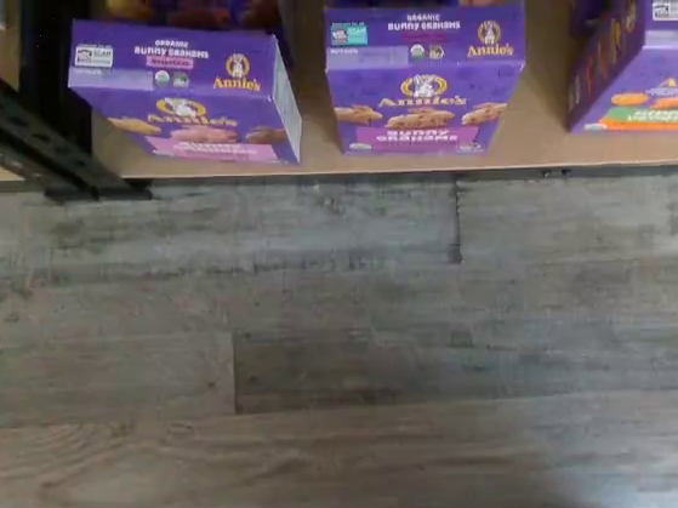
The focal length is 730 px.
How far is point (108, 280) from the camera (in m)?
0.758
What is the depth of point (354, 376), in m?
0.751
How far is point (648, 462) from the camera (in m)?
0.750
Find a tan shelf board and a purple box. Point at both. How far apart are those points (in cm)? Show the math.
Tan shelf board: at (531, 140), depth ≈ 70.9 cm
Purple box: at (425, 79), depth ≈ 52.6 cm
Gap across the image ≈ 11.0 cm
Depth gap = 70.9 − 52.6 = 18.3 cm
Straight-line distance = √(gap across the image² + depth gap²) = √(11.0² + 18.3²) = 21.4 cm
